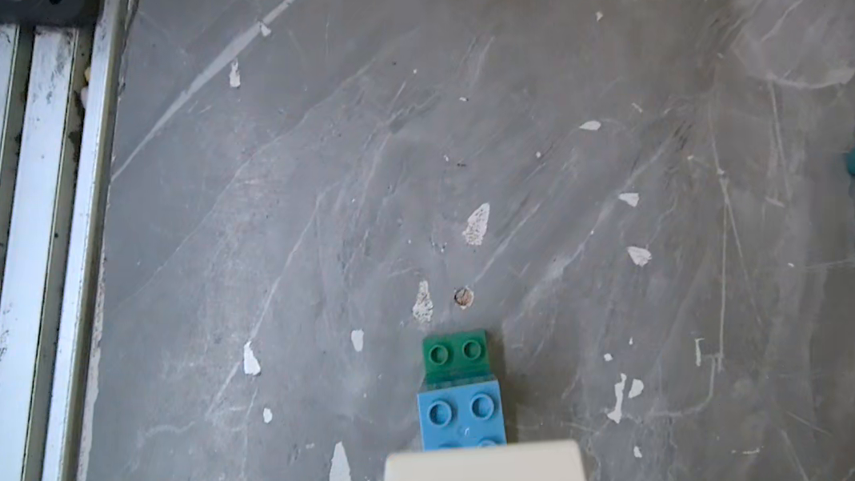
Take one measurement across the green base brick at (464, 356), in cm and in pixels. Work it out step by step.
Actual size ≈ 3.2 cm
Opposite edges: (424, 363), (488, 353)
Apparent size = √((488 - 424)² + (363 - 353)²) = 65 px
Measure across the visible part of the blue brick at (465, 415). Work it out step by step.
Actual size ≈ 3.7 cm
Opposite edges: (420, 421), (502, 411)
Apparent size = √((502 - 420)² + (421 - 411)²) = 83 px
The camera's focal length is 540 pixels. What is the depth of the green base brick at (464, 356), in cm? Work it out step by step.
Depth = focal length × actual size / apparent size = 540 × 3.2 / 65 = 26.6 cm
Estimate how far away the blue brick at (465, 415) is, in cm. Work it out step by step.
Depth = focal length × actual size / apparent size = 540 × 3.7 / 83 = 24.1 cm
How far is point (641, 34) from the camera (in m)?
0.315
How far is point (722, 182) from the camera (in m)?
0.307
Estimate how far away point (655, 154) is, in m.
0.307
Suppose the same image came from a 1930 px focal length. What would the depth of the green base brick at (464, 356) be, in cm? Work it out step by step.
Depth = focal length × actual size / apparent size = 1930 × 3.2 / 65 = 95.0 cm
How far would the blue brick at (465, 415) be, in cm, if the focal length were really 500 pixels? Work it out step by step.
Depth = focal length × actual size / apparent size = 500 × 3.7 / 83 = 22.3 cm
